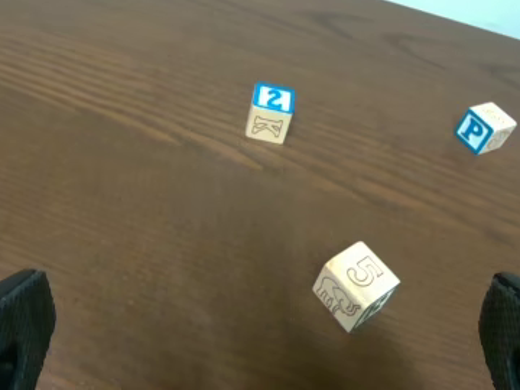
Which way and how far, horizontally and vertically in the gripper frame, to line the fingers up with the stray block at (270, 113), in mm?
right by 5mm; down by 62mm

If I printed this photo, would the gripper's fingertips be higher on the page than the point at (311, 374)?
yes

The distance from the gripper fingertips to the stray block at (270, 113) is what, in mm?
239mm

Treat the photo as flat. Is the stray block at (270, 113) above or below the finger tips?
above

